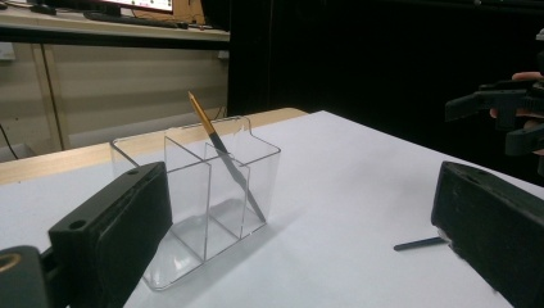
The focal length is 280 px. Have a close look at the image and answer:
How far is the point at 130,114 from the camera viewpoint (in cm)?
153.0

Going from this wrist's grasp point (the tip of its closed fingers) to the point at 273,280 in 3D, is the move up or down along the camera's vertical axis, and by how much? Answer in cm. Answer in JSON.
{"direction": "down", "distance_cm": 9.8}

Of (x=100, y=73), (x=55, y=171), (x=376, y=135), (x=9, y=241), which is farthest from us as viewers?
(x=100, y=73)

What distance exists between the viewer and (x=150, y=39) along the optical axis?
104.3 centimetres

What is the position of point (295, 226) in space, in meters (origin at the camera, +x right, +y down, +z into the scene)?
(0.025, 0.077, 0.296)

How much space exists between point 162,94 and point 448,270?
1.658 metres

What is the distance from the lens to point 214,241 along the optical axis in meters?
0.233

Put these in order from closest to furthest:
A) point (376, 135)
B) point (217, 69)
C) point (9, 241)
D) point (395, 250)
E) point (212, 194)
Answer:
point (212, 194)
point (9, 241)
point (395, 250)
point (376, 135)
point (217, 69)

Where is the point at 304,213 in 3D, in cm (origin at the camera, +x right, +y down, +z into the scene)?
(3.7, 6.8, 31.9)

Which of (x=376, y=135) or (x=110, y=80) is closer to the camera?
(x=376, y=135)

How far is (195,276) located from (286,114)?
537mm

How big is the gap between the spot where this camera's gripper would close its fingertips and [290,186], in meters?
0.257

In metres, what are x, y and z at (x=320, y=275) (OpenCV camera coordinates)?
(0.042, 0.106, 0.243)

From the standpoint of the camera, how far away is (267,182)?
0.851ft

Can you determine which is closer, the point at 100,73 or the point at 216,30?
the point at 100,73

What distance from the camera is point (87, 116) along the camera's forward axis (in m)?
1.364

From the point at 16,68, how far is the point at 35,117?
0.207m

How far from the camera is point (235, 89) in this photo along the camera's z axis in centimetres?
149.2

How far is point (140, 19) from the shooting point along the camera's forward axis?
1.575 m

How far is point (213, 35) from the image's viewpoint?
1.658 m

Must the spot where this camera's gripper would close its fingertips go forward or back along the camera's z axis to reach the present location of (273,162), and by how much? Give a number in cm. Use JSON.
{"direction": "forward", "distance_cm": 14.0}

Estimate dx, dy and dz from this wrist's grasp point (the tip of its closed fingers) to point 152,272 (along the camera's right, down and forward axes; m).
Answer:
(-0.096, 0.078, 0.084)

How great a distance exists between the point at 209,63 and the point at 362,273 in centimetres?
178.4

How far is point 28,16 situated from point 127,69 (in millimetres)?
418

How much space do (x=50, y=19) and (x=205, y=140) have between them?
1258mm

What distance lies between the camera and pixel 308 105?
1.555 m

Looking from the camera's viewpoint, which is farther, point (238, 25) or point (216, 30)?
point (216, 30)
